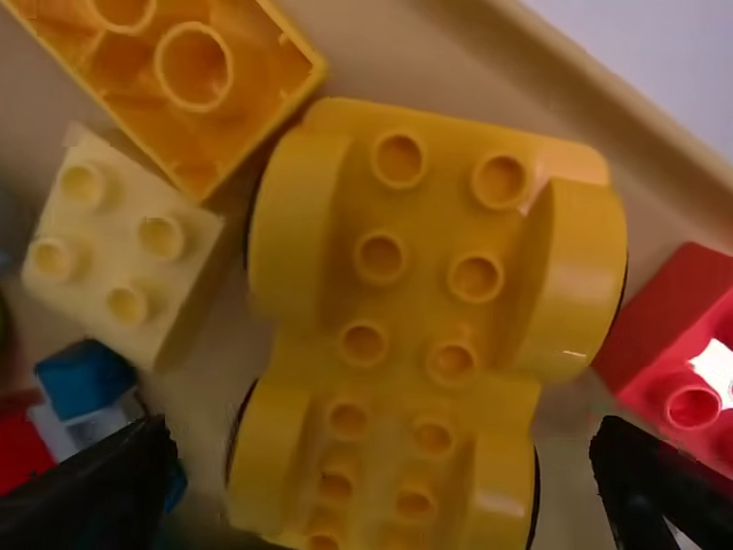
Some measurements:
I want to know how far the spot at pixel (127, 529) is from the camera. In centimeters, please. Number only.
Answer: 8.1
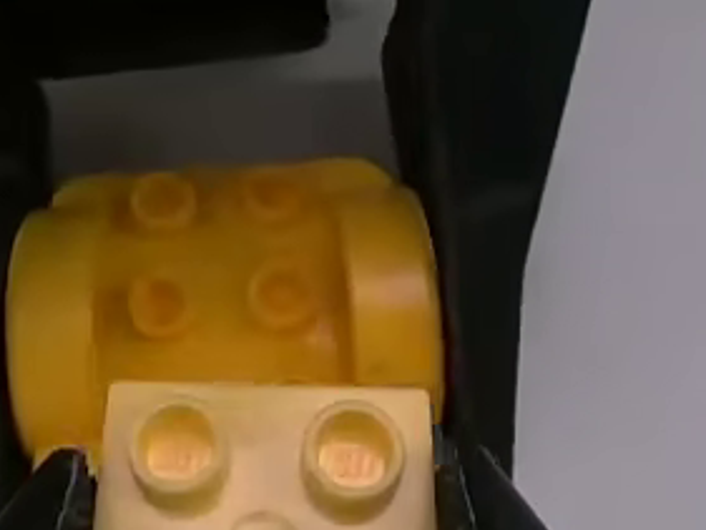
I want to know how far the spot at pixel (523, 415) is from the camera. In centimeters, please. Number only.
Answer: 15.6
